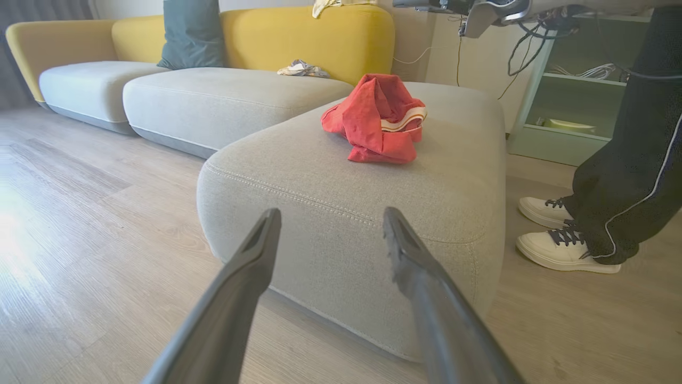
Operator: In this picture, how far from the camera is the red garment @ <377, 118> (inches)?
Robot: about 16.1 in
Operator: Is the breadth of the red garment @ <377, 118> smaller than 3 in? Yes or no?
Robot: no
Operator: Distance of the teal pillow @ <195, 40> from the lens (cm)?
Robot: about 142.8 cm
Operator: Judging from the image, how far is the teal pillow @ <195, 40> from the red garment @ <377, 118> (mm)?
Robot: about 1501 mm
